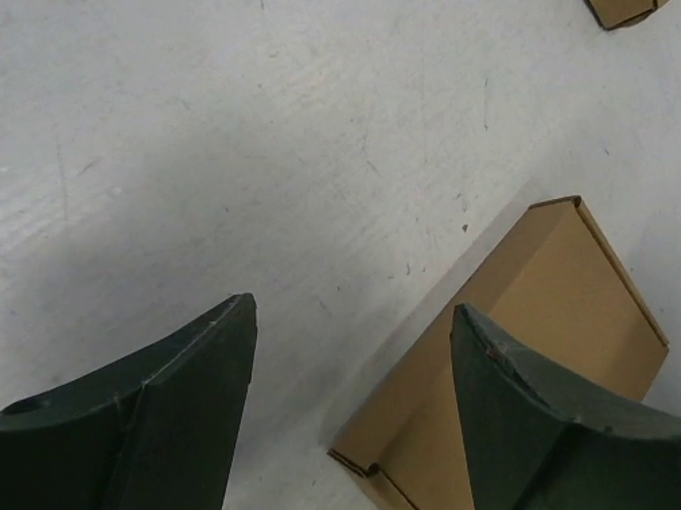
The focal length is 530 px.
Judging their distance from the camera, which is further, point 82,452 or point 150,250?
point 150,250

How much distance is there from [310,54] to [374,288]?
0.084m

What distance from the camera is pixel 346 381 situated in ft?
0.594

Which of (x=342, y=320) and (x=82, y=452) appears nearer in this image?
(x=82, y=452)

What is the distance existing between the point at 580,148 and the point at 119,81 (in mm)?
193

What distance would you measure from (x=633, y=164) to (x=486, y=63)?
10.0 centimetres

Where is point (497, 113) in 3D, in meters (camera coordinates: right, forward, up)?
(0.065, 0.216, 0.059)

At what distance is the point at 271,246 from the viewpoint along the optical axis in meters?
0.172

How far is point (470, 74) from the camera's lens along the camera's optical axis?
0.211m

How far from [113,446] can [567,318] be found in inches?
6.55

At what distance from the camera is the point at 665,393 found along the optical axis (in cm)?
25.8

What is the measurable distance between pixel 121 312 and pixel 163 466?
0.244 feet

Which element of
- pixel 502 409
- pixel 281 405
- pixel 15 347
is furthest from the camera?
pixel 281 405

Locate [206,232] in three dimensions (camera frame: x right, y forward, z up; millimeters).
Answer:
(-40, 163, 7)

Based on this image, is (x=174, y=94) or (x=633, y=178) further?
(x=633, y=178)

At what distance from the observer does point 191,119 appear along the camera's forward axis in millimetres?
162

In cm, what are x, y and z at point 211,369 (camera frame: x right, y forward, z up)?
(-2.7, 11.2, -2.4)

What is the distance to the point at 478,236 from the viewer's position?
20.9cm

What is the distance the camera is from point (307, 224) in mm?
178

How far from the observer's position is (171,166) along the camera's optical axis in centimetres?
15.9

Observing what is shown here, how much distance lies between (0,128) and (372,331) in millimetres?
125

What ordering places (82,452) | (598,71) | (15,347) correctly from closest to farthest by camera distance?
(82,452) → (15,347) → (598,71)

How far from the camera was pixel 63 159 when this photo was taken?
0.147 m
